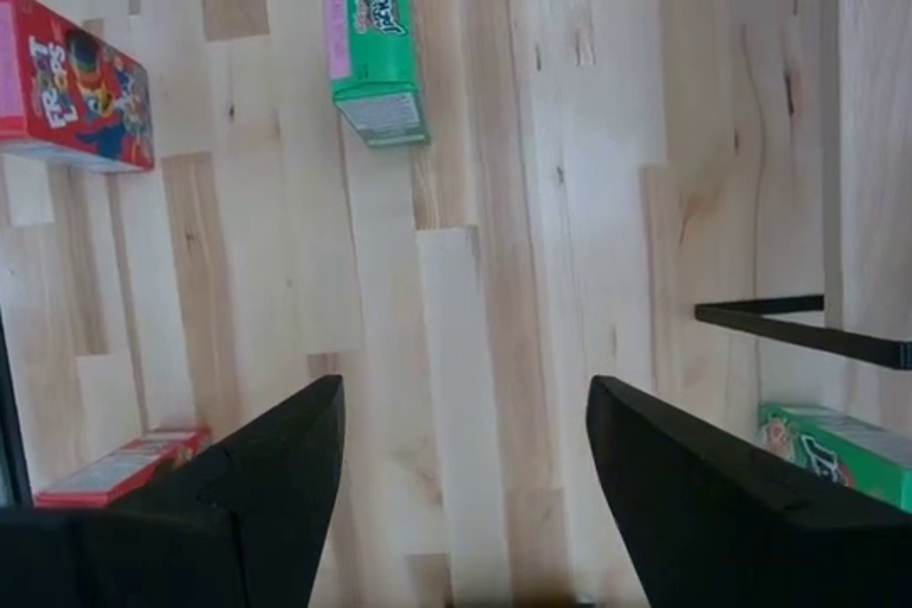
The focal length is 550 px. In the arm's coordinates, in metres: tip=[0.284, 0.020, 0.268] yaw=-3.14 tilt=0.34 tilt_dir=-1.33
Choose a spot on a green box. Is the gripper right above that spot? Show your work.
Green box: at (868, 458)
Going straight down, the gripper lands at: (465, 324)
Error right in the picture ≈ 0.212 m
Error up in the picture ≈ -0.064 m
Picture right, in the arm's axes = (cos(yaw), sin(yaw)) = (cos(-3.14), sin(-3.14)) = (-1.000, -0.002)
Picture up, in the arm's axes = (-sin(yaw), cos(yaw)) = (0.002, -1.000)
Move = error right · picture right + error up · picture up = 0.212 · (-1.000, -0.002) + (-0.064) · (0.002, -1.000) = (-0.212, 0.064) m
New position = tip + move = (0.284, 0.020) + (-0.212, 0.064) = (0.072, 0.084) m
Distance to move = √((-0.212)² + 0.064²) = 0.221 m
Lined up (within 0.02 m)? 0.221 ≥ 0.02, so no
